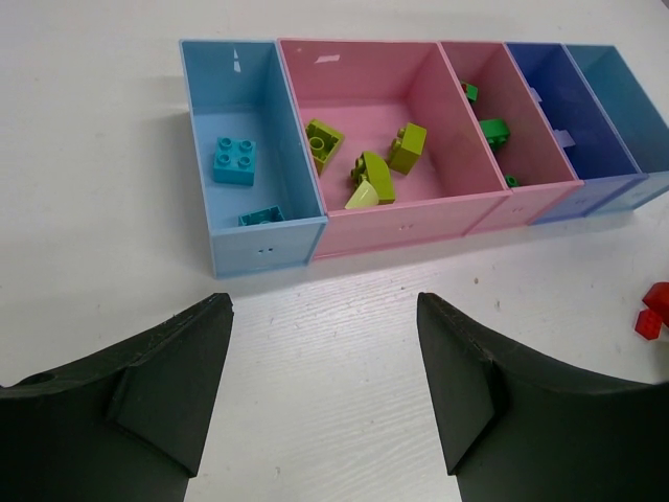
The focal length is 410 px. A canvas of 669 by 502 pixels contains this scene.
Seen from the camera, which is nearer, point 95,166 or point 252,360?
point 252,360

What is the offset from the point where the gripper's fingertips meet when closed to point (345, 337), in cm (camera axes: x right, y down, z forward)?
(1.2, 4.4, 15.9)

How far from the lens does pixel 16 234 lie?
0.282 meters

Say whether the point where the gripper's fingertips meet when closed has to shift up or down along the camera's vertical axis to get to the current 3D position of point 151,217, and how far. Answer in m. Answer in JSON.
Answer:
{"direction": "up", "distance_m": 0.047}

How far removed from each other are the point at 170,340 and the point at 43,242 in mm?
251

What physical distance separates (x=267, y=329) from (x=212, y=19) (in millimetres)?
323

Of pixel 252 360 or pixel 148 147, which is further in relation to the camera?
pixel 148 147

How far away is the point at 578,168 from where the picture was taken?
415 millimetres

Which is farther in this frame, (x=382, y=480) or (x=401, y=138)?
(x=401, y=138)

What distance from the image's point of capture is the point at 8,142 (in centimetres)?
30.8

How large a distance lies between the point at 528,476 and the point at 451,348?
4.0 cm

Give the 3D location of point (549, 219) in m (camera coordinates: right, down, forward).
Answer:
(0.206, -0.037, 0.395)

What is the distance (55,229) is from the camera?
0.290 m

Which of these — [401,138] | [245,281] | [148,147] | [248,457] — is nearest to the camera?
[248,457]

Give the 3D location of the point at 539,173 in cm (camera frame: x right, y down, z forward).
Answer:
(18.4, -7.6, 36.9)

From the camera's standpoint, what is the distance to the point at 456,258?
1.187ft

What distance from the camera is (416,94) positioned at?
15.80 inches

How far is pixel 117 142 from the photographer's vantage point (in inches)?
12.96

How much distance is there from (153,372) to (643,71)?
2.366 feet

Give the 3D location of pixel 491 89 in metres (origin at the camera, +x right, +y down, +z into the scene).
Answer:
(0.154, -0.167, 0.405)

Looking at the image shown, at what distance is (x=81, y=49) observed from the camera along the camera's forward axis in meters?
0.358

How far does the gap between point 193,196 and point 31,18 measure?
0.746ft

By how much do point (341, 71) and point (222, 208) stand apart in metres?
0.164

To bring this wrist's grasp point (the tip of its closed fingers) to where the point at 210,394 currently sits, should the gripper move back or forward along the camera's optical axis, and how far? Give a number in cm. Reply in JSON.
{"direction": "back", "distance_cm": 2.3}

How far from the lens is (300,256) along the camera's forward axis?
309 mm

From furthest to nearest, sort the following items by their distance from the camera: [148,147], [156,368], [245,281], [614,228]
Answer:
[614,228], [148,147], [245,281], [156,368]

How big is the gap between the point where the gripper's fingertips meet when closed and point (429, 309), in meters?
0.040
